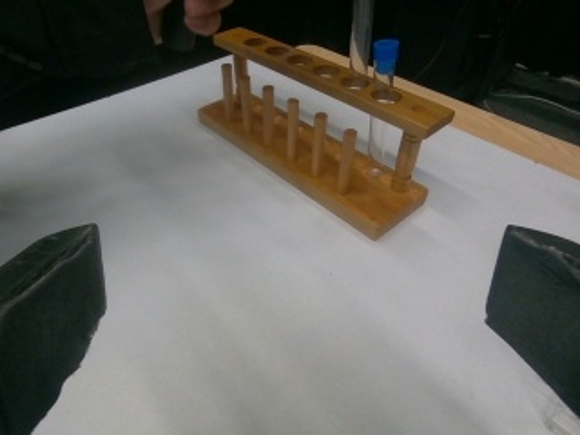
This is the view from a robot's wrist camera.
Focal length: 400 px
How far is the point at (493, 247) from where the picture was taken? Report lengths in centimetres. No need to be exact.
Approximately 31 centimetres.
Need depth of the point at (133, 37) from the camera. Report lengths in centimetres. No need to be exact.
Approximately 24 centimetres.
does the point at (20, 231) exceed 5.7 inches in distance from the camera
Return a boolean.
True
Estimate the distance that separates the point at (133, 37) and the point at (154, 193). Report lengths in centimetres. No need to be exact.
Approximately 14 centimetres.
